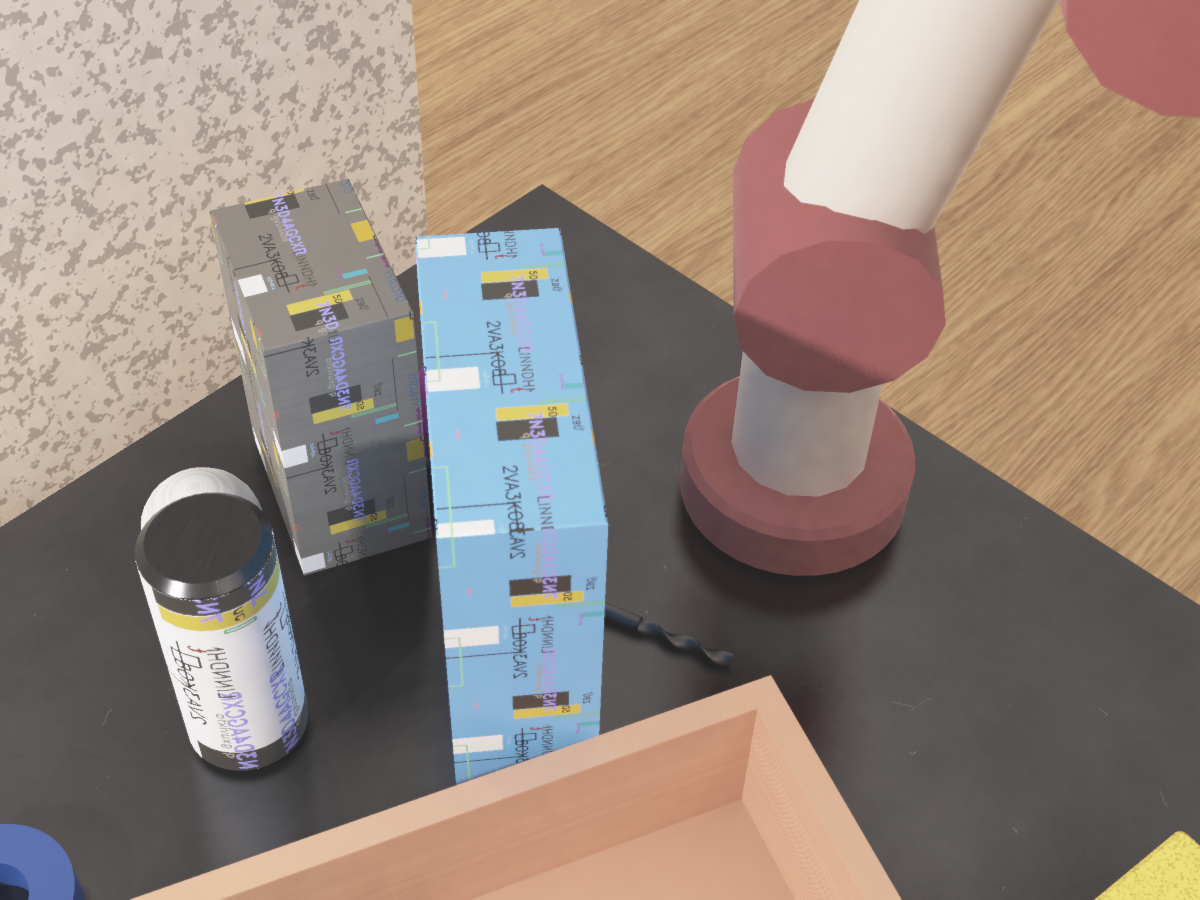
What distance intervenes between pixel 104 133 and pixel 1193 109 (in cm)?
63.2

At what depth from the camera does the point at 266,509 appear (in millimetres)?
818

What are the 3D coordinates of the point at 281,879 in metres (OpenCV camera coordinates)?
(-0.118, 0.159, 0.605)

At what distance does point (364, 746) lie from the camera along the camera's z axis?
72.9cm

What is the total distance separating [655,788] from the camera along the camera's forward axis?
2.207 ft

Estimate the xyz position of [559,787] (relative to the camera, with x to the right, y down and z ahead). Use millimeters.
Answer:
(-16, 132, 640)

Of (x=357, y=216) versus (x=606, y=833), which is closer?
(x=606, y=833)

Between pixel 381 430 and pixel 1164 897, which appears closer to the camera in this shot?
pixel 1164 897

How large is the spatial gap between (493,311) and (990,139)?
168.7 cm

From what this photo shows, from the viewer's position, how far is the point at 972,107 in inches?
24.34

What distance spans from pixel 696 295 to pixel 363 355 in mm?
282

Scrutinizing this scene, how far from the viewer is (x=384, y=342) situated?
2.297 ft

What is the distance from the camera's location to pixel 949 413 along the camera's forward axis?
72.14 inches

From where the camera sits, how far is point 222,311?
1033mm

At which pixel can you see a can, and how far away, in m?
(224, 628), 0.637 m

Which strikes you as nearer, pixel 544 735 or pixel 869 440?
pixel 544 735

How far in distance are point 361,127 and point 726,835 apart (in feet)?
1.771

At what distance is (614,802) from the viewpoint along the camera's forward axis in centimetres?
66.7
